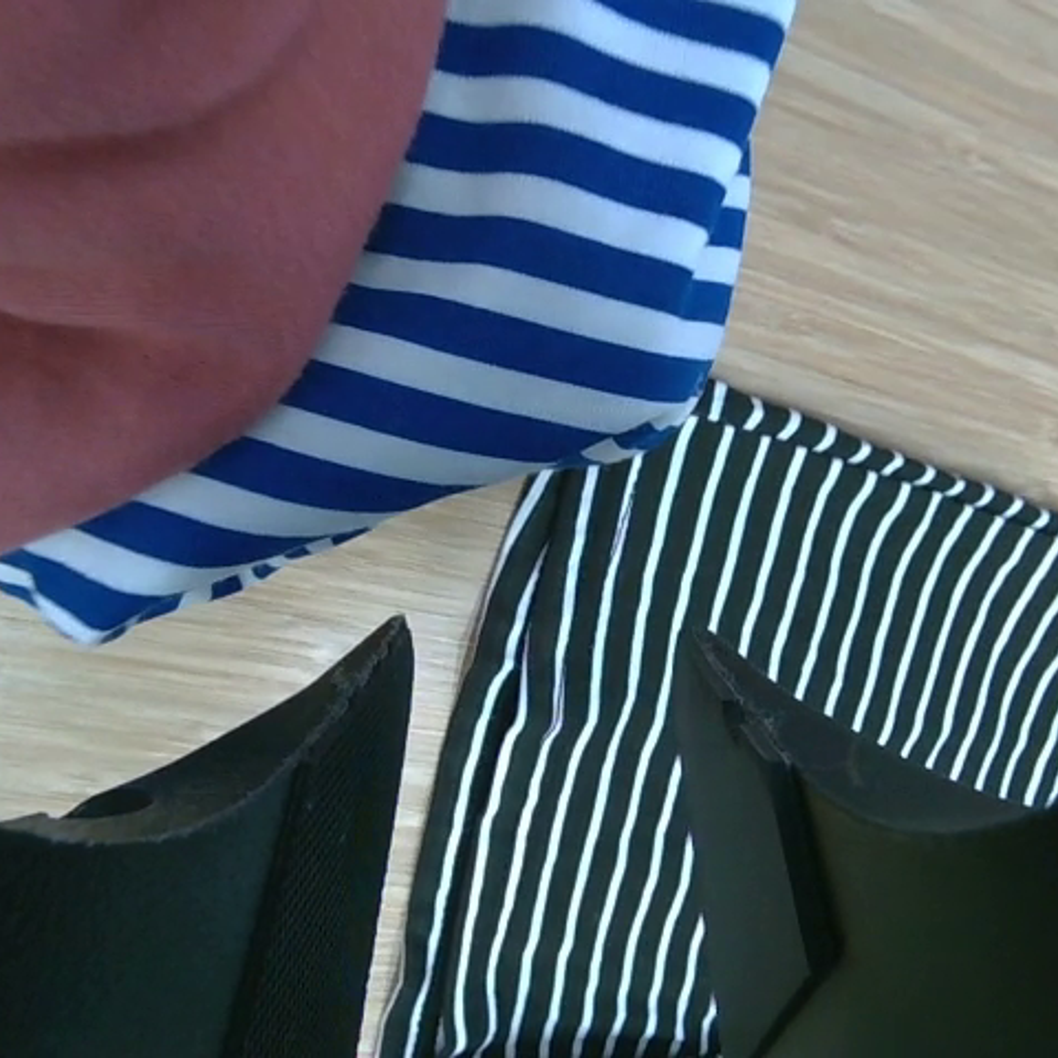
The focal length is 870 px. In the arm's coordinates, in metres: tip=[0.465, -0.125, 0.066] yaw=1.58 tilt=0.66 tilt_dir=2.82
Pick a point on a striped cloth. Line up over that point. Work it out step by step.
Striped cloth: pixel (534, 307)
Going straight down, the gripper lands at: (496, 558)
Gap right in the image ≈ -0.012 m (measured in the arm's xy plane; from this camera angle, the point appears right of the landing spot)
Gap up in the image ≈ 0.055 m
Image right, in the arm's axes = (cos(yaw), sin(yaw)) = (cos(1.58), sin(1.58)) = (-0.009, 1.000)
Image up, in the arm's axes = (-sin(yaw), cos(yaw)) = (-1.000, -0.009)
Move = gap right × image right + gap up × image up = -0.012 × (-0.009, 1.000) + 0.055 × (-1.000, -0.009) = (-0.055, -0.012) m
Target = tip + move = (0.465, -0.125) + (-0.055, -0.012) = (0.410, -0.137) m
Distance to move = √((-0.055)² + (-0.012)²) = 0.056 m
Already lined up (within 0.02 m)? 0.056 ≥ 0.02, so no
